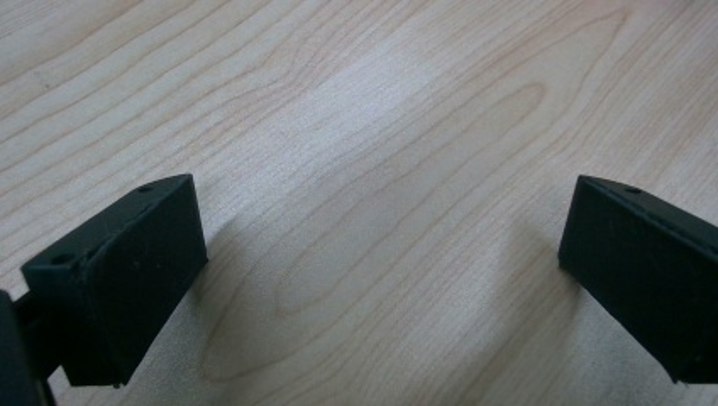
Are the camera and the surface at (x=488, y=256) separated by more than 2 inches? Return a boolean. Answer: true
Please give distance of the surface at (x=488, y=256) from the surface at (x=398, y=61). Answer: 2.7 inches
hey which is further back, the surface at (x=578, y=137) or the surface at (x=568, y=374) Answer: the surface at (x=578, y=137)
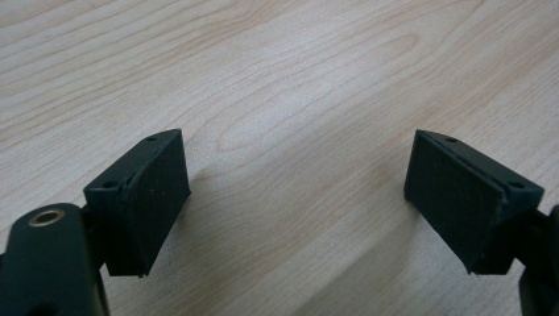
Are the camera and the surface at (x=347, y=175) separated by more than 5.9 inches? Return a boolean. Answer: false
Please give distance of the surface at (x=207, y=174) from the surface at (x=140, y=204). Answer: 1.7 inches
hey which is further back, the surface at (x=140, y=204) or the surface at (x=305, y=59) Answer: the surface at (x=305, y=59)
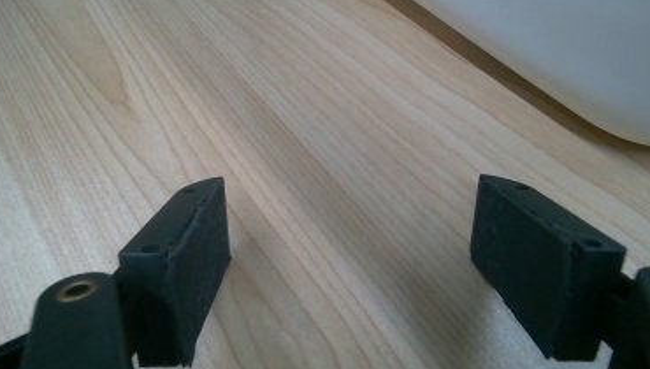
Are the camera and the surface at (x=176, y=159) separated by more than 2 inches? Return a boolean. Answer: true
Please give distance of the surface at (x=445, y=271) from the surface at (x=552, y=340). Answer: 1.4 inches
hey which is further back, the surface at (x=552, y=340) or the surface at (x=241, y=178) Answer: the surface at (x=241, y=178)
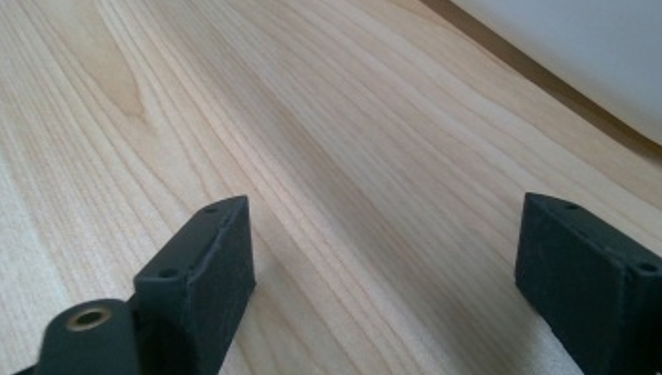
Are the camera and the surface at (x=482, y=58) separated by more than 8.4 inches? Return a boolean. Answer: false
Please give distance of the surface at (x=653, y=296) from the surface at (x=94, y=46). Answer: 7.0 inches
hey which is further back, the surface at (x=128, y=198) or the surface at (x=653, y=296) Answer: the surface at (x=128, y=198)
